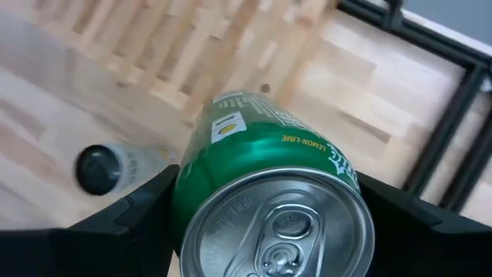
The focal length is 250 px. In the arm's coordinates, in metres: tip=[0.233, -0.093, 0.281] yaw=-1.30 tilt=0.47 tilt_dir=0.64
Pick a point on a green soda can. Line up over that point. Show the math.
Green soda can: at (270, 208)
Where the gripper would land: (268, 178)
Error right in the picture ≈ 0.004 m
Error up in the picture ≈ -0.003 m
Picture right, in the arm's axes = (cos(yaw), sin(yaw)) = (cos(-1.30), sin(-1.30)) = (0.267, -0.964)
Picture up, in the arm's axes = (-sin(yaw), cos(yaw)) = (0.964, 0.267)
Move = error right * picture right + error up * picture up = 0.004 * (0.267, -0.964) + (-0.003) * (0.964, 0.267) = (-0.002, -0.005) m
New position = tip + move = (0.233, -0.093) + (-0.002, -0.005) = (0.231, -0.098) m
Distance to move = sqrt((-0.002)^2 + (-0.005)^2) = 0.005 m
Lined up already (within 0.02 m)? 0.005 < 0.02, so yes
